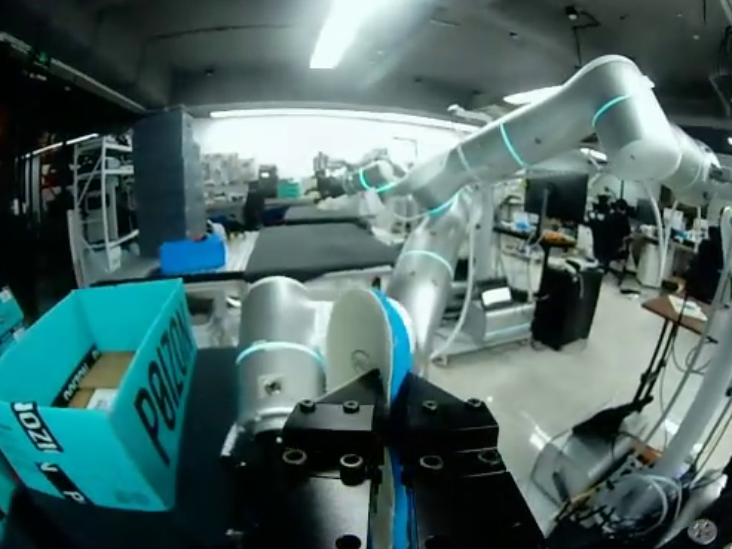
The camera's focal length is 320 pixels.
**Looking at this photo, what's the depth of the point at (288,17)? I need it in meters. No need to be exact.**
2.26 m

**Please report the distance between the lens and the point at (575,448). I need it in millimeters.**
727 mm

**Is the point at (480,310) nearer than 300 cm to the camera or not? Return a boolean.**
true

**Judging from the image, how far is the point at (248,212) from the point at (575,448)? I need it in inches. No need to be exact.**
162 in

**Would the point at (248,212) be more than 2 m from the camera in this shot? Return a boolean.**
true

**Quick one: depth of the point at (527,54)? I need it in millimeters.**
2611 mm

